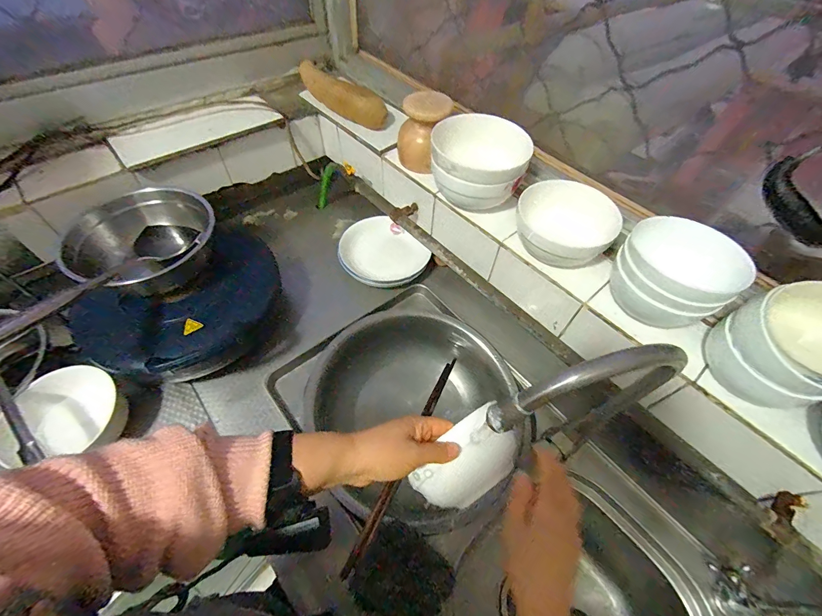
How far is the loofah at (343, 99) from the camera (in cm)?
74.3
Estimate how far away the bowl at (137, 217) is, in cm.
58.1
